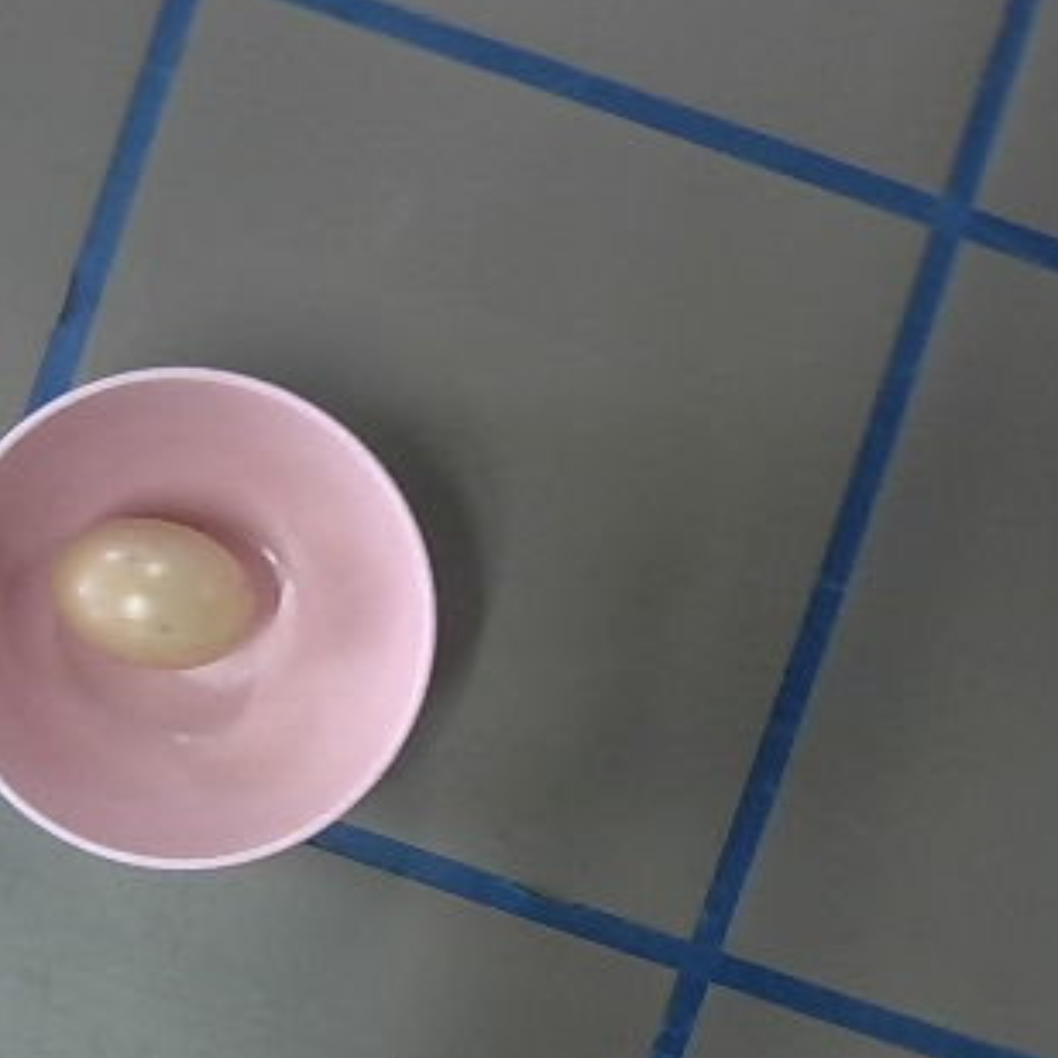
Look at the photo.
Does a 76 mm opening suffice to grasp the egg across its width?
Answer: Yep
